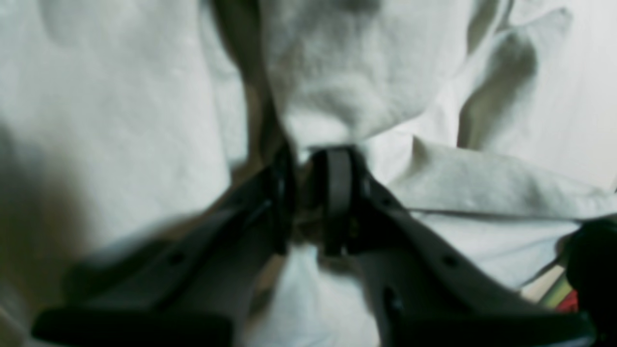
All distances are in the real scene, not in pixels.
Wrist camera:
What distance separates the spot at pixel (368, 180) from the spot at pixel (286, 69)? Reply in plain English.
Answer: The distance from the spot at pixel (368, 180) to the spot at pixel (286, 69) is 1.9 inches.
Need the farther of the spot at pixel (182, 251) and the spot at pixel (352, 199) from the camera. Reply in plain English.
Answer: Comparing the spot at pixel (352, 199) and the spot at pixel (182, 251), the more distant object is the spot at pixel (352, 199).
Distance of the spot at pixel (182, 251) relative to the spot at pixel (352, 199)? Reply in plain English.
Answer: The actual distance between the spot at pixel (352, 199) and the spot at pixel (182, 251) is close to 2.2 inches.
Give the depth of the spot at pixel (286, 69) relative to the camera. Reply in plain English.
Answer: The range from the camera to the spot at pixel (286, 69) is 3.6 inches.
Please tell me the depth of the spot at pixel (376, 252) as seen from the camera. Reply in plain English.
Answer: From where the picture was taken, the spot at pixel (376, 252) is about 3.3 inches away.
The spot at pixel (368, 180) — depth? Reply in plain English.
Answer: The spot at pixel (368, 180) has a depth from the camera of 3.6 inches.
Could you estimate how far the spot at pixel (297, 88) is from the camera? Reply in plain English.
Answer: The spot at pixel (297, 88) is at a depth of 3.6 inches.
